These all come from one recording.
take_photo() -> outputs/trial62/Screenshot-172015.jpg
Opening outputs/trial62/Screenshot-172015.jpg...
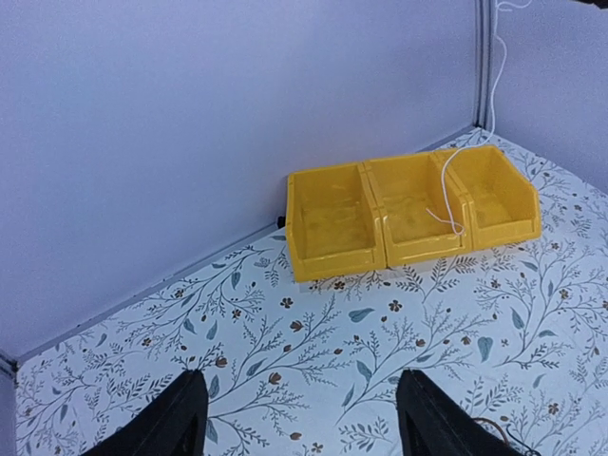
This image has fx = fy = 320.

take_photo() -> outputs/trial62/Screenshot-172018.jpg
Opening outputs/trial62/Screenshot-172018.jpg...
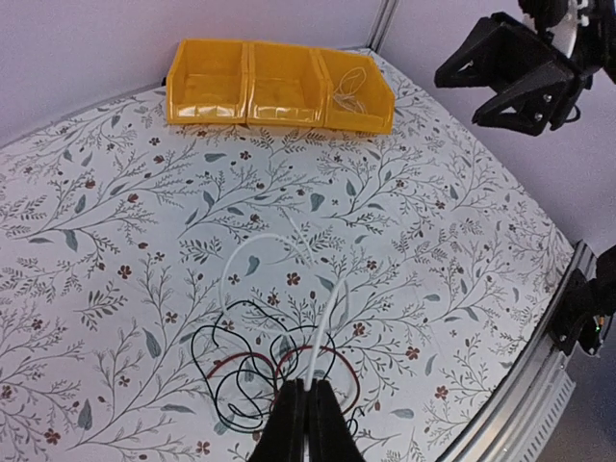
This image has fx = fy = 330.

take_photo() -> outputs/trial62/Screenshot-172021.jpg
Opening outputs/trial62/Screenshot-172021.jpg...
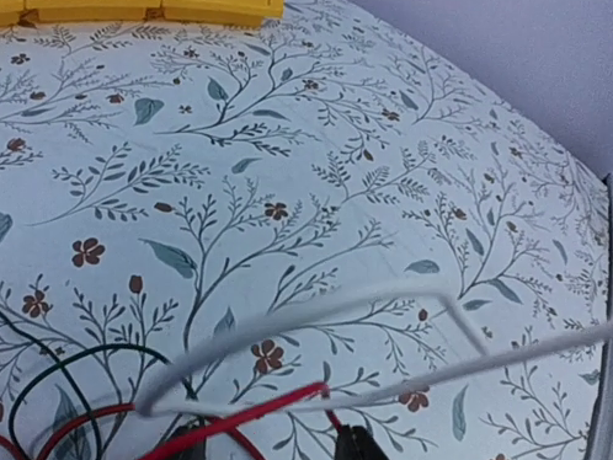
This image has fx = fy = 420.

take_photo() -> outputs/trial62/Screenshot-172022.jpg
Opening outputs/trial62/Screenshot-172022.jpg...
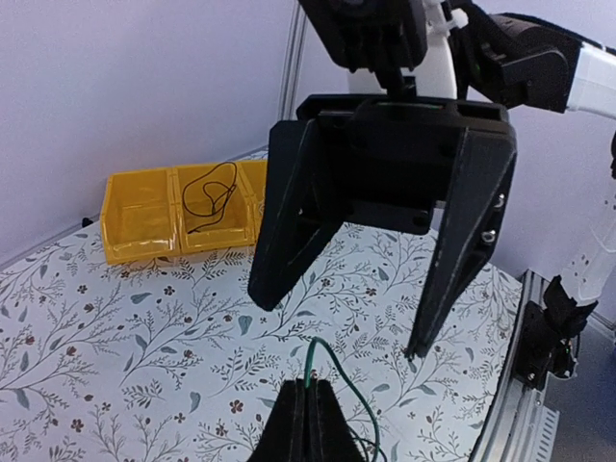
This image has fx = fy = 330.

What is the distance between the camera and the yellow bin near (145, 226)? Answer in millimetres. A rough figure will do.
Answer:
538 mm
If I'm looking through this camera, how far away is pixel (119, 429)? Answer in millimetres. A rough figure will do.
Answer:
282 mm
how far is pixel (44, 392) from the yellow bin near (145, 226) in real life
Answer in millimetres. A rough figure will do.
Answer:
331 mm
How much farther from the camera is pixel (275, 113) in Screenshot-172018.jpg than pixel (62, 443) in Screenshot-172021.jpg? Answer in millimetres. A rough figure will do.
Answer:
353 mm
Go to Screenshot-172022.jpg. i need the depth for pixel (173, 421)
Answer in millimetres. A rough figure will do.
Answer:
309 mm
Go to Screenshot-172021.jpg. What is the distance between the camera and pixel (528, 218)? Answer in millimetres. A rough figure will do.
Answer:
331 mm
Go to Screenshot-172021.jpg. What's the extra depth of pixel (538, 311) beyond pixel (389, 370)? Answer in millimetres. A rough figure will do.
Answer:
67 mm
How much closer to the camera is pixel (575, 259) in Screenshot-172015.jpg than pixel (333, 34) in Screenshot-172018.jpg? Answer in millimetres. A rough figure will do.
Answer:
353 mm
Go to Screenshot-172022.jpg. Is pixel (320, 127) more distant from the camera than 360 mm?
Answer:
no
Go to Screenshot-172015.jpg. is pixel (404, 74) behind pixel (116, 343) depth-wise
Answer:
yes
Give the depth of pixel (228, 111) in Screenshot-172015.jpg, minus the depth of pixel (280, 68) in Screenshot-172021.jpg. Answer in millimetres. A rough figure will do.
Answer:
77 mm
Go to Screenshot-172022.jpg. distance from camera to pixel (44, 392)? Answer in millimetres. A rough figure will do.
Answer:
282 mm
